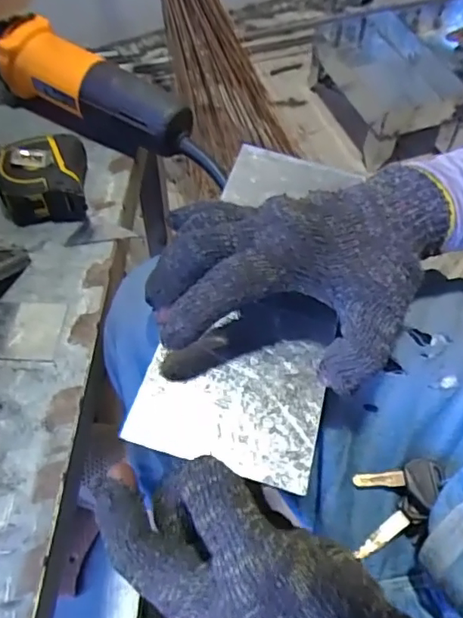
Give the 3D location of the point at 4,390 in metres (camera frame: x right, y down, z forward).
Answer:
(-0.166, 0.060, 0.407)

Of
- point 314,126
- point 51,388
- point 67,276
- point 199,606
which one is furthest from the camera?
point 314,126

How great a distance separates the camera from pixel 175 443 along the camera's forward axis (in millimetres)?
294

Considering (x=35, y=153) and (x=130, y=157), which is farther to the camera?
(x=130, y=157)

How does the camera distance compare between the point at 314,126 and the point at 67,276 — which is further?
the point at 314,126

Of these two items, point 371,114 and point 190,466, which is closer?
point 190,466

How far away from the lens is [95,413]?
30.29 inches

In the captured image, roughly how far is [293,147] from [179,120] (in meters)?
0.956

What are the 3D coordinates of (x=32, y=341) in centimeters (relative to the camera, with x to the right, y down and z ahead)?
(-15.4, 2.5, 43.1)

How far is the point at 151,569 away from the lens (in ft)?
0.913

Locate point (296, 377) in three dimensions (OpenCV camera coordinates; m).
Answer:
(0.038, 0.040, 0.327)

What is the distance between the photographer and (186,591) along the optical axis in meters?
0.270

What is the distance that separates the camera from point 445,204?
1.077 feet

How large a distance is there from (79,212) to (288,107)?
3.602 feet

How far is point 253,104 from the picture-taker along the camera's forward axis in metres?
1.243

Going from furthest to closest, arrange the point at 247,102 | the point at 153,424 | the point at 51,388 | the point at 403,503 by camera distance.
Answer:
the point at 247,102 → the point at 51,388 → the point at 403,503 → the point at 153,424

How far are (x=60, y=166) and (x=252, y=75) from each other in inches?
32.44

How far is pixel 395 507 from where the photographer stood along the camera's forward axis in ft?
1.171

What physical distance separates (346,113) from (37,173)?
115.9cm

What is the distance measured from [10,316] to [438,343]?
32.2 cm

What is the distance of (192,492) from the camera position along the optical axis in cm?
27.5

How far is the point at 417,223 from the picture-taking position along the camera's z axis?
1.068ft

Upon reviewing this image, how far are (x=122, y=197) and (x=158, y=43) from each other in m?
1.301
